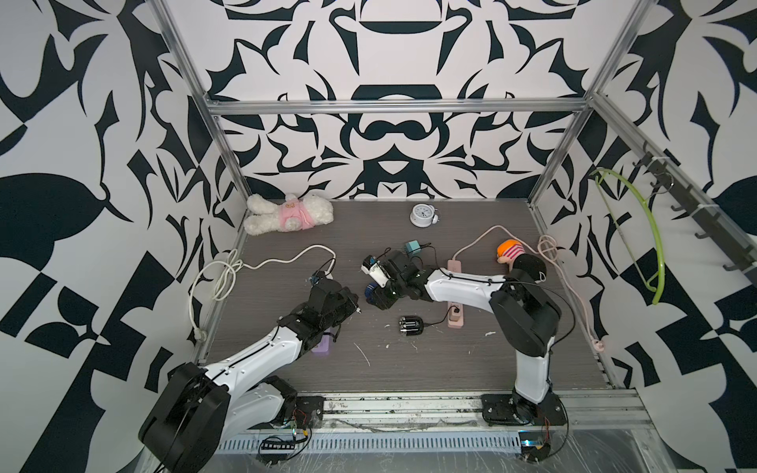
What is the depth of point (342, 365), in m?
0.846
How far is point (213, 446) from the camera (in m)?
0.430
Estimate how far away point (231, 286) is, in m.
0.968
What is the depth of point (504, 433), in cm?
72.7
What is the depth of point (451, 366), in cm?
83.0
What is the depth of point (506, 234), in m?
1.085
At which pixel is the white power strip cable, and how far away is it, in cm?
(199, 334), 89.1 cm
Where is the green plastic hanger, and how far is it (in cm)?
(597, 180), 88.8 cm
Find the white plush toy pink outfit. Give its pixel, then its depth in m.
(264, 216), 1.033 m
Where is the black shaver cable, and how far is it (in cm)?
(456, 310), 84.3 cm
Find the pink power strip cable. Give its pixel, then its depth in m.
(547, 245), 1.133 m
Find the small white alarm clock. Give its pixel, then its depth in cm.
(422, 215), 112.6 cm
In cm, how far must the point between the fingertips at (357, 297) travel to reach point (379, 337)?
13.4
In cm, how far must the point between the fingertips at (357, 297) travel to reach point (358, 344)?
13.4
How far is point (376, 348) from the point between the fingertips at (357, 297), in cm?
15.6
